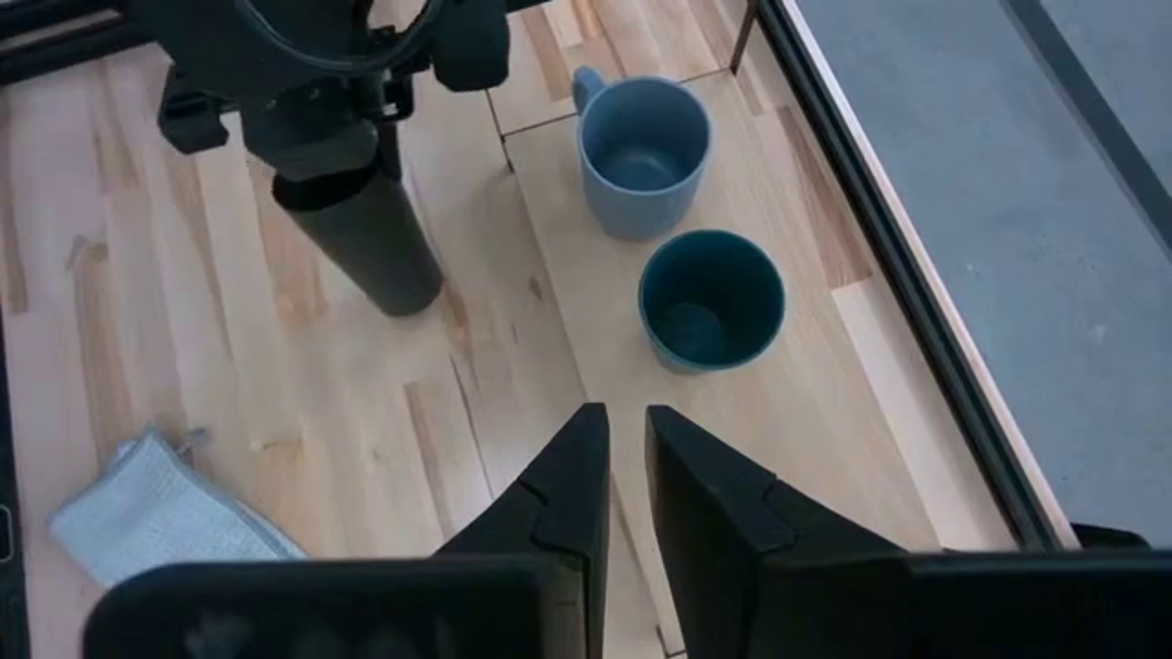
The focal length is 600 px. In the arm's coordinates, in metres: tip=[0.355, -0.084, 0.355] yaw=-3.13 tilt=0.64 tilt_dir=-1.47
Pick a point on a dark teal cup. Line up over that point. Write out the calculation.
Dark teal cup: pixel (711, 301)
Where the gripper would land: (627, 480)
Offset right in the picture ≈ 0.062 m
Offset up in the picture ≈ 0.124 m
Picture right, in the arm's axes = (cos(yaw), sin(yaw)) = (cos(-3.13), sin(-3.13)) = (-1.000, -0.012)
Picture up, in the arm's axes = (-sin(yaw), cos(yaw)) = (0.012, -1.000)
Move = offset right · picture right + offset up · picture up = 0.062 · (-1.000, -0.012) + 0.124 · (0.012, -1.000) = (-0.061, -0.125) m
Goal = tip + move = (0.355, -0.084) + (-0.061, -0.125) = (0.294, -0.209) m
Distance to move = √((-0.061)² + (-0.125)²) = 0.139 m
Lined up already (within 0.02 m)? 0.139 ≥ 0.02, so no
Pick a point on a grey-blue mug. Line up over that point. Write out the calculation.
Grey-blue mug: pixel (645, 156)
Where the gripper would land: (627, 480)
Offset right in the picture ≈ 0.018 m
Offset up in the picture ≈ 0.245 m
Picture right, in the arm's axes = (cos(yaw), sin(yaw)) = (cos(-3.13), sin(-3.13)) = (-1.000, -0.012)
Picture up, in the arm's axes = (-sin(yaw), cos(yaw)) = (0.012, -1.000)
Move = offset right · picture right + offset up · picture up = 0.018 · (-1.000, -0.012) + 0.245 · (0.012, -1.000) = (-0.015, -0.245) m
Goal = tip + move = (0.355, -0.084) + (-0.015, -0.245) = (0.340, -0.329) m
Distance to move = √((-0.015)² + (-0.245)²) = 0.245 m
Lined up already (within 0.02 m)? 0.245 ≥ 0.02, so no
